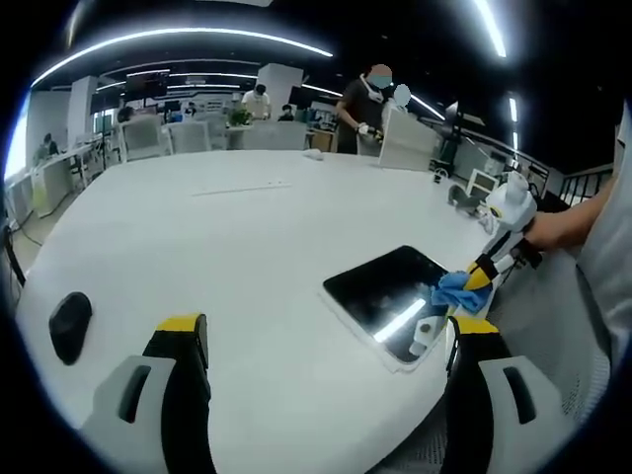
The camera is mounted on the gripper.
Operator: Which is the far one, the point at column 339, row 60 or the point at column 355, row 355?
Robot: The point at column 339, row 60.
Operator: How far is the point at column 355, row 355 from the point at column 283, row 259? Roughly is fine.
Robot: Approximately 20 centimetres.
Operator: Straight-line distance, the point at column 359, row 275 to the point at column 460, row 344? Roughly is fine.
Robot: Approximately 27 centimetres.
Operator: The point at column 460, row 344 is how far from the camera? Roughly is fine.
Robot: Approximately 7 centimetres.
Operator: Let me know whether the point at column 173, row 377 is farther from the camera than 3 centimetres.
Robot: Yes.
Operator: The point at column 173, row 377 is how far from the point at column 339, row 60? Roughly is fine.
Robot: Approximately 498 centimetres.
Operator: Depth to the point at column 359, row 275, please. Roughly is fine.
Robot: Approximately 34 centimetres.
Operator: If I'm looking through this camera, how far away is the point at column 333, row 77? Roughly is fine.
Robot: Approximately 354 centimetres.
